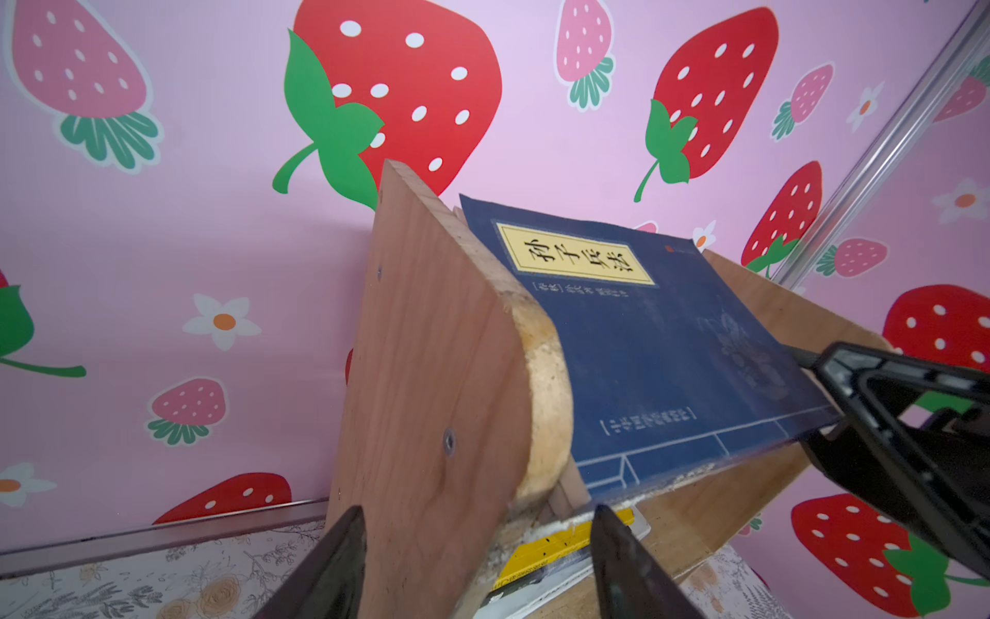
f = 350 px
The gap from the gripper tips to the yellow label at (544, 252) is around 11cm.
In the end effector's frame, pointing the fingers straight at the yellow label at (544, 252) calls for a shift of 3cm to the right and 4cm up.
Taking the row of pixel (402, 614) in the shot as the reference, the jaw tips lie above it.
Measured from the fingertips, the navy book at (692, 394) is 10cm away.
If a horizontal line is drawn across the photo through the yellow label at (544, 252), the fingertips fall below it.
